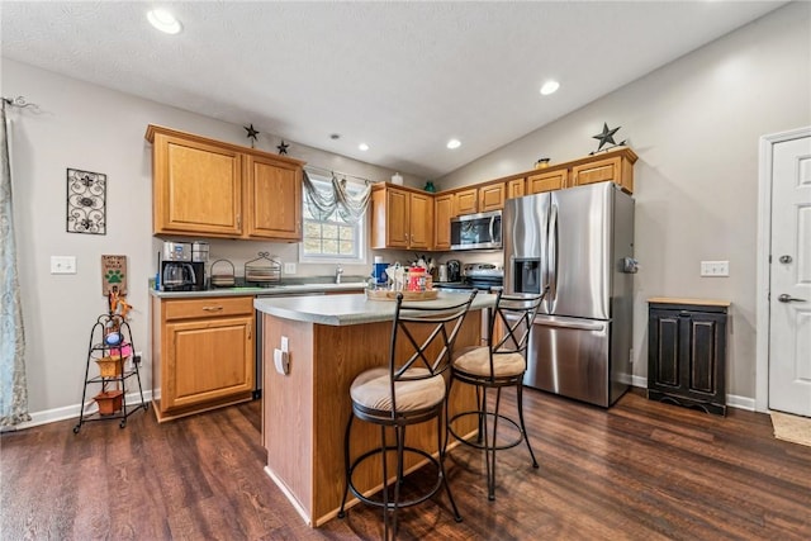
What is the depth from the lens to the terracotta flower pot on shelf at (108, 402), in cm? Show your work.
Edges: (93, 398), (123, 398)
Actual size across the view ≈ 22.3 cm
Size in pixels = 123 - 93 = 30 px
Focal length ≈ 330 px
Depth = focal length * actual size / size in pixels = 330 * 22.3 / 30 = 245.3 cm
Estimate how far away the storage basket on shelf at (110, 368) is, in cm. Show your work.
Edges: (96, 362), (124, 362)
Actual size across the view ≈ 21.3 cm
Size in pixels = 124 - 96 = 28 px
Depth = focal length * actual size / size in pixels = 330 * 21.3 / 28 = 251.0 cm
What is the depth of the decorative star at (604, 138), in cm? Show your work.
Edges: (604, 122), (604, 149)
Actual size across the view ≈ 25.7 cm
Size in pixels = 149 - 122 = 27 px
Depth = focal length * actual size / size in pixels = 330 * 25.7 / 27 = 314.1 cm
